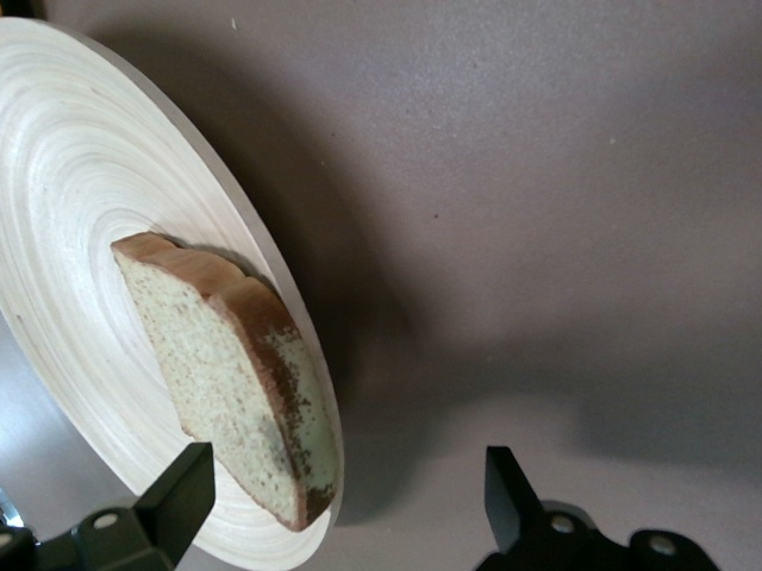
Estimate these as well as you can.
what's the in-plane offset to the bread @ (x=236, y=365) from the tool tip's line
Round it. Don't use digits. Left four centimetres, then up three centimetres
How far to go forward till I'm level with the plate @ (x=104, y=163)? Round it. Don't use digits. Six centimetres
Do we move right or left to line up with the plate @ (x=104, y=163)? Left
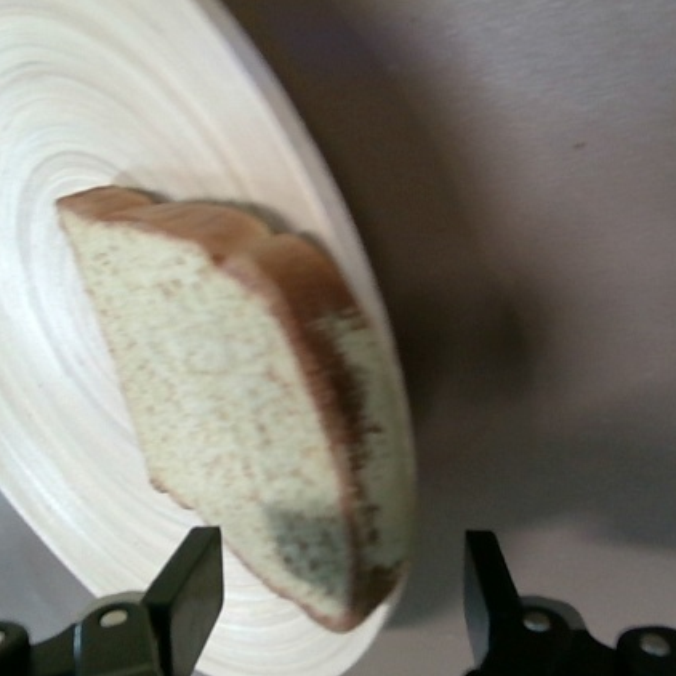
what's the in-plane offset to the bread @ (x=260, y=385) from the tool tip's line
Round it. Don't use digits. Left two centimetres, then up five centimetres
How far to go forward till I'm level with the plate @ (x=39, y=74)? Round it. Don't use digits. Four centimetres
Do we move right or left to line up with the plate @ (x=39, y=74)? Left
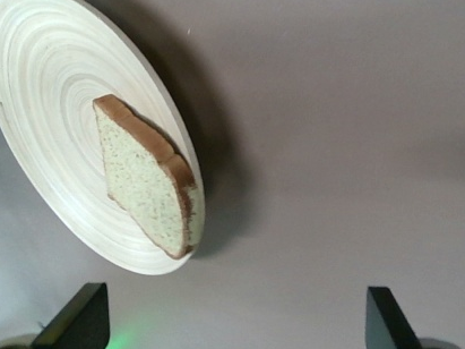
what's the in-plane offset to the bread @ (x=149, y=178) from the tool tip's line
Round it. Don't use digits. Left eight centimetres, then up zero centimetres
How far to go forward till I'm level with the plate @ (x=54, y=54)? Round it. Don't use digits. Twenty-five centimetres
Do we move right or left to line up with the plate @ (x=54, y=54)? Left
